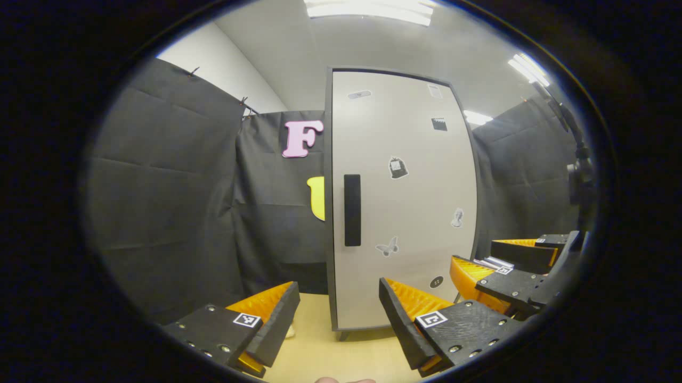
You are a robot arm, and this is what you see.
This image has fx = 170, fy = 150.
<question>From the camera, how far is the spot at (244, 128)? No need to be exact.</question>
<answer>43 inches</answer>
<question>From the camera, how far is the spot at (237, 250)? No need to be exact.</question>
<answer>37 inches</answer>
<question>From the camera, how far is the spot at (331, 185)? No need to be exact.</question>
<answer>14 inches</answer>
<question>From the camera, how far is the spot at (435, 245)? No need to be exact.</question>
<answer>14 inches</answer>
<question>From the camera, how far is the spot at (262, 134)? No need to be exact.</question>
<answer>44 inches</answer>
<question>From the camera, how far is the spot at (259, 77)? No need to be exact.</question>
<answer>66 inches</answer>
